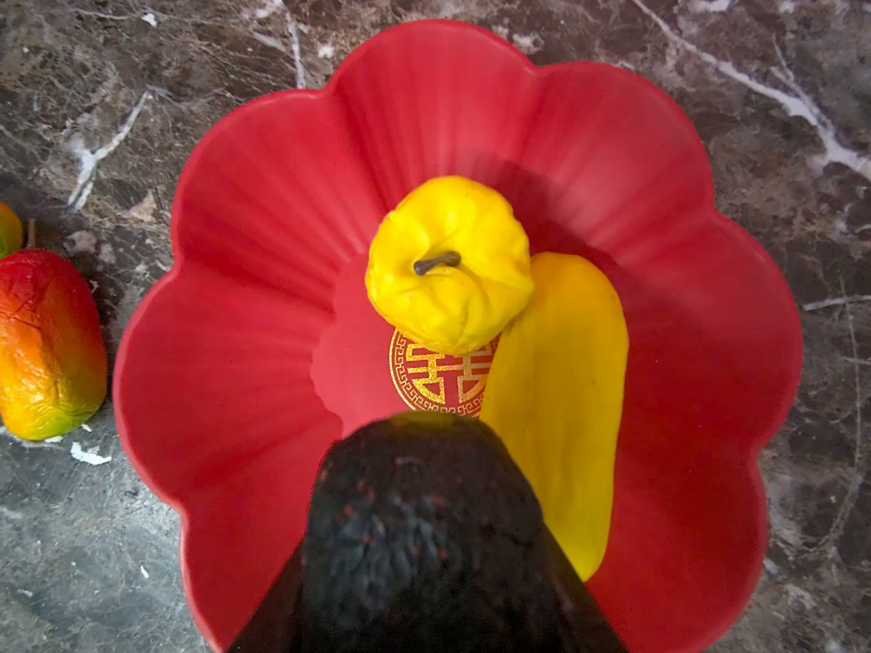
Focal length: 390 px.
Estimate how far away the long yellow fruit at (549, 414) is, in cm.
14.1
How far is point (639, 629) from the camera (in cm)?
14.3
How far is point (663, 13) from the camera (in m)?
0.217
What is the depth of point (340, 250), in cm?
19.9
